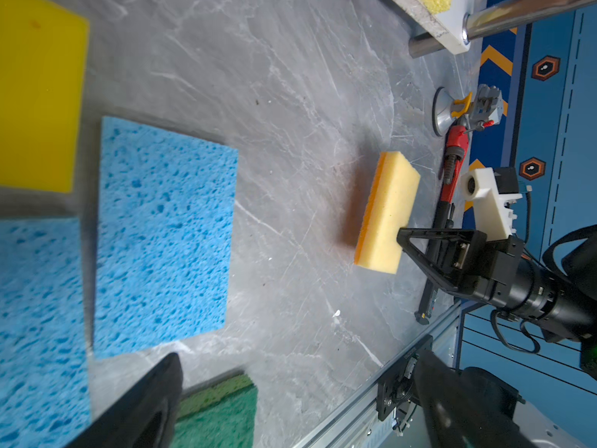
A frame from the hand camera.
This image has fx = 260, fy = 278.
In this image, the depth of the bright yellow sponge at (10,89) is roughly 97 mm.
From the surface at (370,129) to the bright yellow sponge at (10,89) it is 292 mm.
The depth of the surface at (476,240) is 272 mm.
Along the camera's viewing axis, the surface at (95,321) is 135 mm out.
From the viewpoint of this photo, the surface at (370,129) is 305 mm away.
